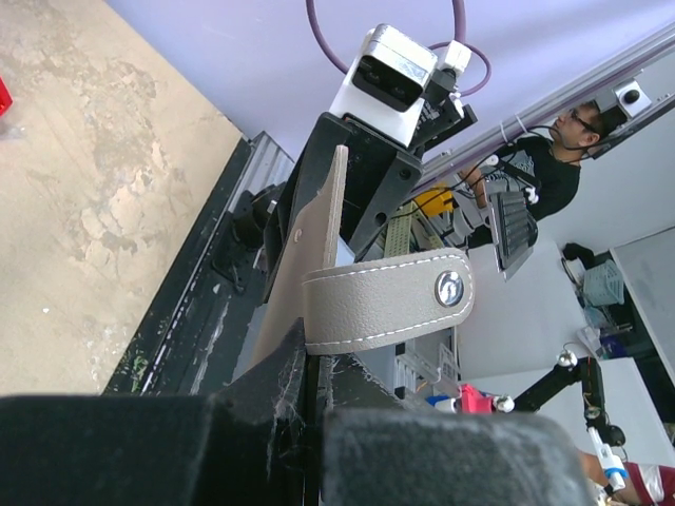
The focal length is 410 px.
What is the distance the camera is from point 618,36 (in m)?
0.697

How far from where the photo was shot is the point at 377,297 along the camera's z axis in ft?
0.354

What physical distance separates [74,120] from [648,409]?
2768 mm

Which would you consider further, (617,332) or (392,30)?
(617,332)

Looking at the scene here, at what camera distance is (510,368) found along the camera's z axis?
2.865 meters

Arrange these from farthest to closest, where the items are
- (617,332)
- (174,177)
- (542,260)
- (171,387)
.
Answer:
1. (542,260)
2. (617,332)
3. (174,177)
4. (171,387)

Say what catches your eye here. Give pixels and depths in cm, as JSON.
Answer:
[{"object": "metal snap", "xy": [449, 289], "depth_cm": 11.3}]

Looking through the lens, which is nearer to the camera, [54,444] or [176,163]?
[54,444]

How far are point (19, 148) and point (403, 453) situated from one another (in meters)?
0.631

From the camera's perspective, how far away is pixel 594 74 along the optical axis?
72.9 centimetres

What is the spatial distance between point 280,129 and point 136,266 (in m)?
0.477

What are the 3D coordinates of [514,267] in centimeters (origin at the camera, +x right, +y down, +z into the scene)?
(35.2, 2.2, 84.1)

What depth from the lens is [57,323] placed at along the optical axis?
453 millimetres

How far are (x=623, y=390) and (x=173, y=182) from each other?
2.640m

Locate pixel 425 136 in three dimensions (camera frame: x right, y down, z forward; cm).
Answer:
(6.8, -9.9, 33.9)

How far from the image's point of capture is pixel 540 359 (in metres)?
2.754

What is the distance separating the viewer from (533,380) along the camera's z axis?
8.857ft

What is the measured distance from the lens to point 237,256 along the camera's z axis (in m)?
0.699
